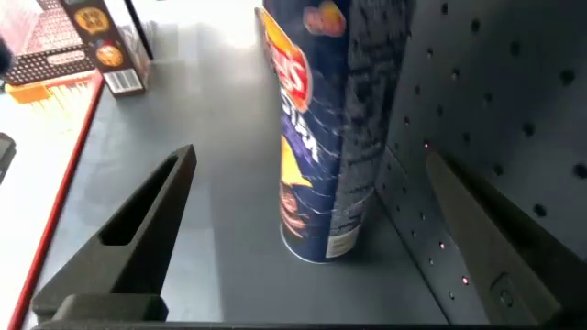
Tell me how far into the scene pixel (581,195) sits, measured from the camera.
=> 4.6 in
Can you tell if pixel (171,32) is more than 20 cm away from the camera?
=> Yep
